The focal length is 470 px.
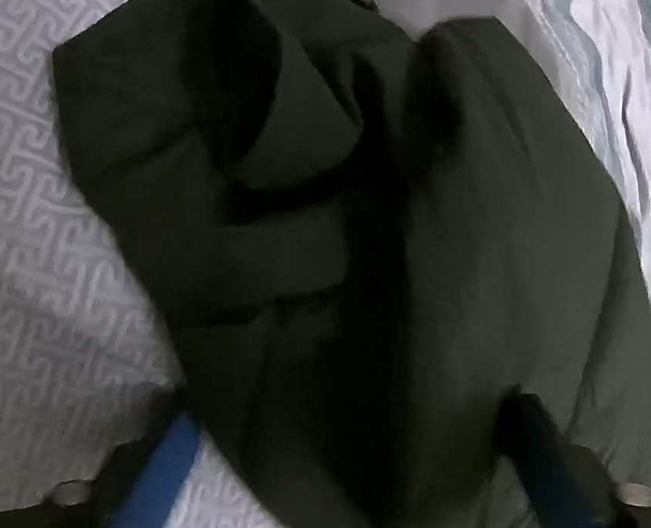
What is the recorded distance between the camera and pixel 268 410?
112 millimetres

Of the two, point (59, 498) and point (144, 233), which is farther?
point (144, 233)

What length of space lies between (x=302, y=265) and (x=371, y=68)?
58mm

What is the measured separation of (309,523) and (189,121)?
0.112m

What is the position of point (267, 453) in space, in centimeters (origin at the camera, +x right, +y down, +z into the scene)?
(-1.5, 4.9, 11.2)

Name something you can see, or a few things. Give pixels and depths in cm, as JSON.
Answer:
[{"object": "black sleeve", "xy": [361, 178], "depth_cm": 12.0}]

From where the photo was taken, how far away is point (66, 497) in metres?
0.063

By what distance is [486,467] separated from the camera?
106 mm

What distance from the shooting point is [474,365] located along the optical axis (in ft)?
0.348

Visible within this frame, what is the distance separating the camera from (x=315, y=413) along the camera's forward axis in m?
0.113

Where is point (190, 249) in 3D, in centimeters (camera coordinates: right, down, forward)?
(-3.2, -0.3, 10.7)

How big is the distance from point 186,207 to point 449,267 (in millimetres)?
65

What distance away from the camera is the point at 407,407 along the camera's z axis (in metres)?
0.100

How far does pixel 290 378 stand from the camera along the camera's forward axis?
11.4 cm

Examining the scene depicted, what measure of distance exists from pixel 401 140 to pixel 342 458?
0.279ft

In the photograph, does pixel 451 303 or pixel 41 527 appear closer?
pixel 41 527

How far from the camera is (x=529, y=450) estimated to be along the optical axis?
9.4 cm
